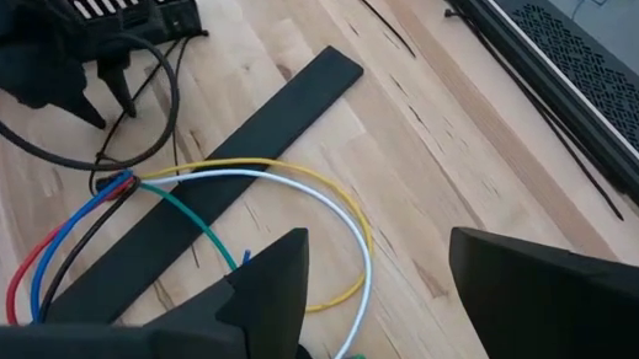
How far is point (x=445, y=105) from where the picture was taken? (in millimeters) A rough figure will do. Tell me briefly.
Roughly 420 millimeters from the viewpoint.

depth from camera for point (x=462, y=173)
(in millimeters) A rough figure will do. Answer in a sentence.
I'd estimate 390 millimeters.

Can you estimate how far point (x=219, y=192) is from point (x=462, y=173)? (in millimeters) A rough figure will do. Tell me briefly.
Estimated: 239 millimeters.

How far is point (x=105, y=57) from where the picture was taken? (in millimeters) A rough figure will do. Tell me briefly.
Roughly 368 millimeters.

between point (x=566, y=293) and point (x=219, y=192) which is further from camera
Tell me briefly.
Looks like point (x=219, y=192).

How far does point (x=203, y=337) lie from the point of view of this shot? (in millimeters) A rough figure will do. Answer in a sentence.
The camera is 46 millimeters from point (x=203, y=337).

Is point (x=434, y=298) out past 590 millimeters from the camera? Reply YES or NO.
NO.

